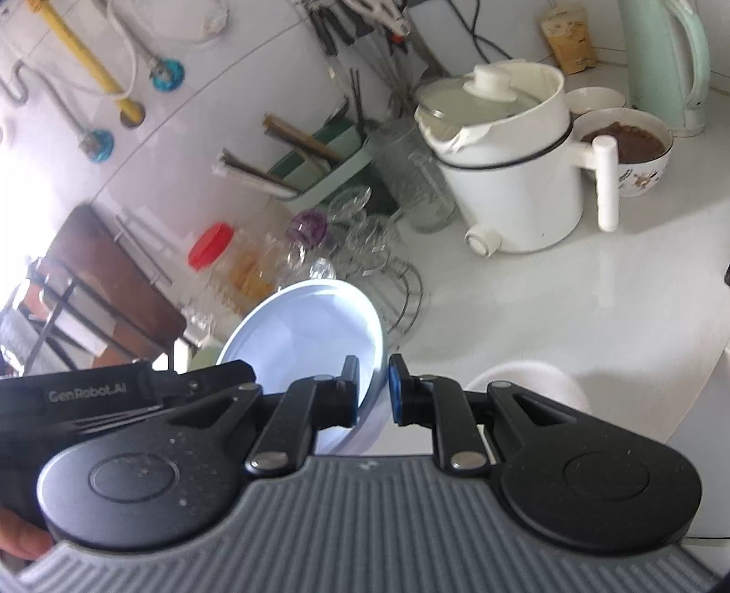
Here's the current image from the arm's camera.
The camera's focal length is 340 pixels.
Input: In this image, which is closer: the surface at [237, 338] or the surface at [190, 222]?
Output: Between the surface at [237, 338] and the surface at [190, 222], the one closer to the camera is the surface at [237, 338].
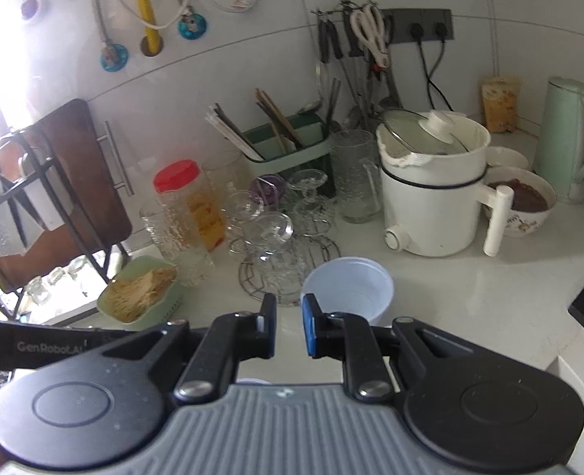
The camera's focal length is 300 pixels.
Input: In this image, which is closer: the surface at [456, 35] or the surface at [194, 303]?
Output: Between the surface at [456, 35] and the surface at [194, 303], the one closer to the camera is the surface at [194, 303].
